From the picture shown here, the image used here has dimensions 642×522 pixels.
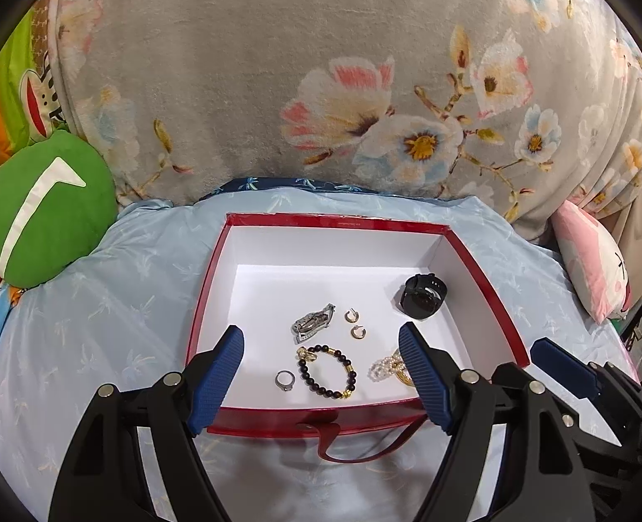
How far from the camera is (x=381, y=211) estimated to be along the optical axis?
0.441m

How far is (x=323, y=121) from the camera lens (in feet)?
1.232

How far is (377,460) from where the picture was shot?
190 mm

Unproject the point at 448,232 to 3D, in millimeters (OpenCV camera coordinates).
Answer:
(196, -43, 357)

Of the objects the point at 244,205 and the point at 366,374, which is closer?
the point at 366,374

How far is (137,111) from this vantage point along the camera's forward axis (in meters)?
0.298

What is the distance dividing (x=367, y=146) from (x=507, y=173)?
1.160 feet

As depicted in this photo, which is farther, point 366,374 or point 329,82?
point 329,82

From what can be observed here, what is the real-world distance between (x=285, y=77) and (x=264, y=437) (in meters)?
0.455

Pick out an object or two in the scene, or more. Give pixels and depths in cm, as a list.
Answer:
- pale blue bedsheet (112, 304): 27.5 cm

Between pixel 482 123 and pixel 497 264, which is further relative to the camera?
pixel 497 264

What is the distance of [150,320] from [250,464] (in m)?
0.217

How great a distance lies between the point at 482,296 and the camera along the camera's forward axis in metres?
0.280

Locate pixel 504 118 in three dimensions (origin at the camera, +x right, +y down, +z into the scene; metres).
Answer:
(0.370, -0.284, 0.353)

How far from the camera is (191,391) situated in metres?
0.069

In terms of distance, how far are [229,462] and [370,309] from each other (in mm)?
258

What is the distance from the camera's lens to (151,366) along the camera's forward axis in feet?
0.753

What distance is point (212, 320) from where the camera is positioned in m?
0.238
